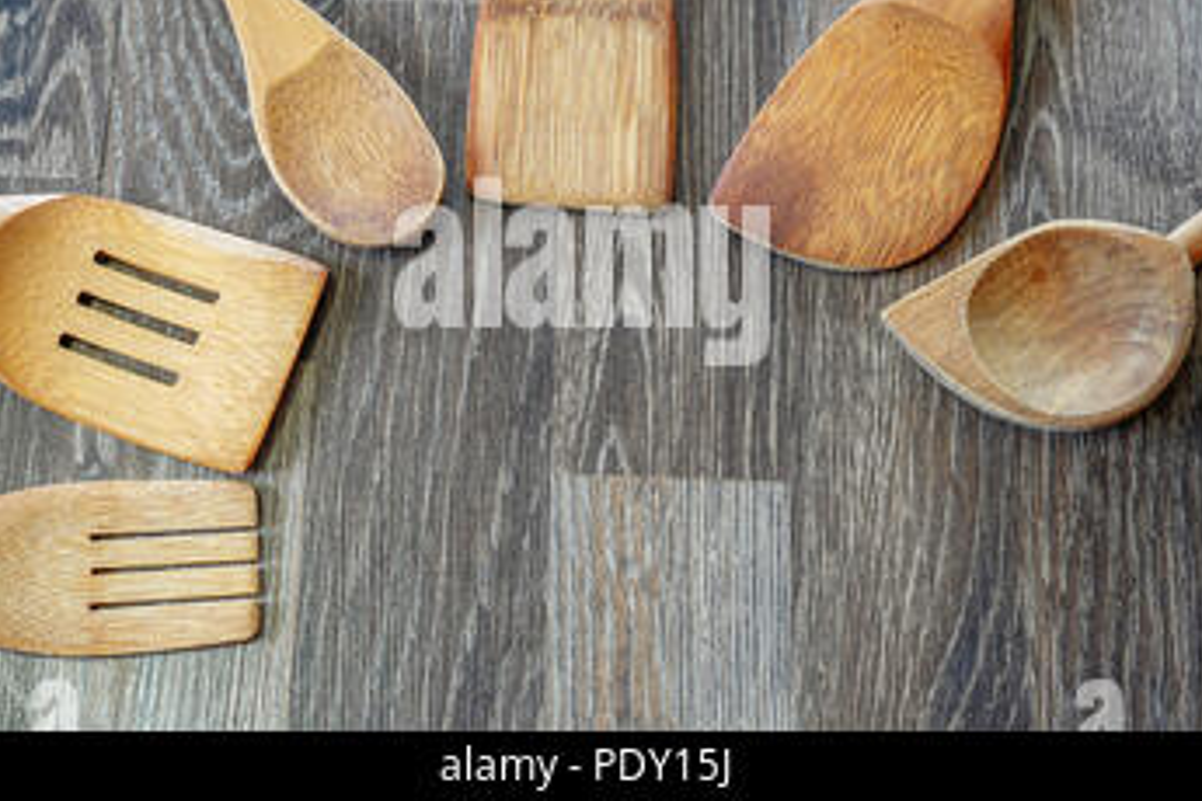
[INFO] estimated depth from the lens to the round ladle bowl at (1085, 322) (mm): 594
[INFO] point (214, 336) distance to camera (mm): 595
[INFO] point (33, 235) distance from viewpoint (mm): 598
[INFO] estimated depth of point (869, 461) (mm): 594
